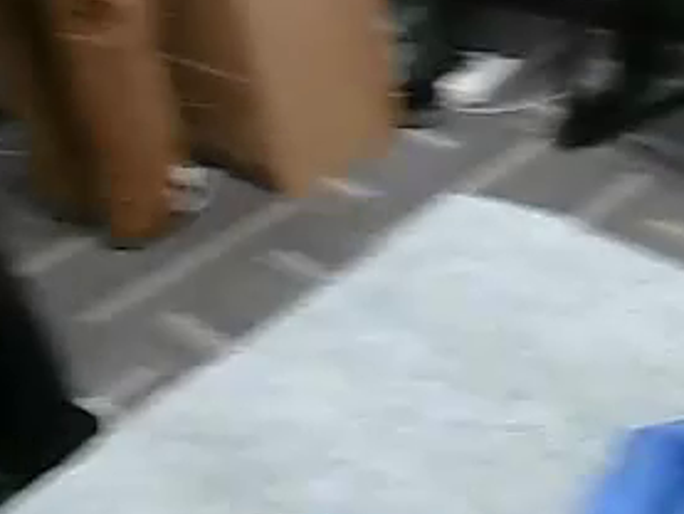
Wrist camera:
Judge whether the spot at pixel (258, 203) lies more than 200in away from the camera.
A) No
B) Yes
A
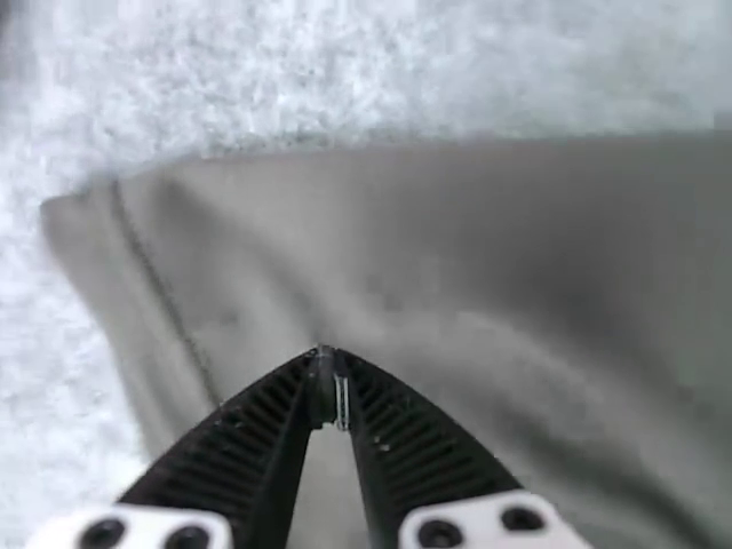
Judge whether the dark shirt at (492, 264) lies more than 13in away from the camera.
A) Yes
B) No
B
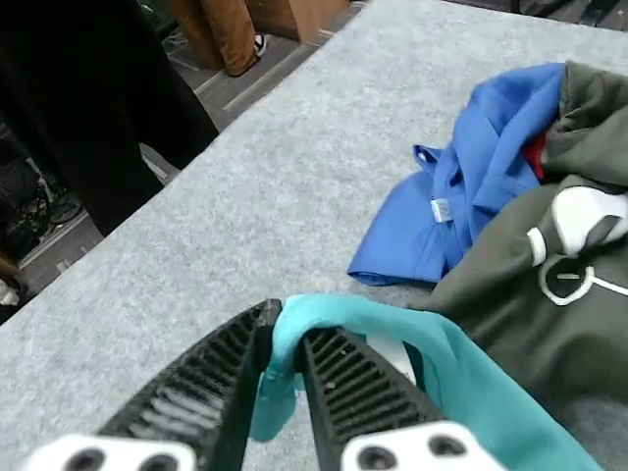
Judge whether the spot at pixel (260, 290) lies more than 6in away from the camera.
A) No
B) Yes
B
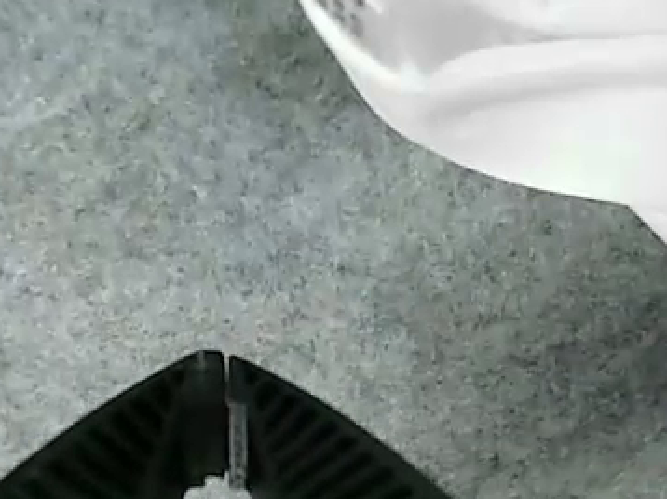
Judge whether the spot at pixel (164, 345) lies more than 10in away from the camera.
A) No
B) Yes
A
